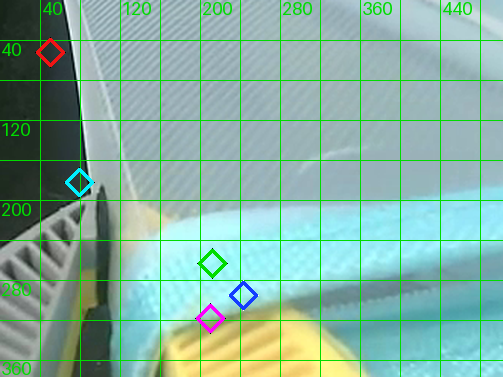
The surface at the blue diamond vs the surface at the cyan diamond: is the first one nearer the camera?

Yep.

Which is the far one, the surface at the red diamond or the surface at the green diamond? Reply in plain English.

Farther: the surface at the red diamond

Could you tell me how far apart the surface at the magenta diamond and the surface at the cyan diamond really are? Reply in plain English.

Around 0.165 metres.

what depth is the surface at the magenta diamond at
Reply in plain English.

I'd estimate 0.101 metres.

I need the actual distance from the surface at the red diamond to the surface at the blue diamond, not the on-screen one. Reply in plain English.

0.188 metres

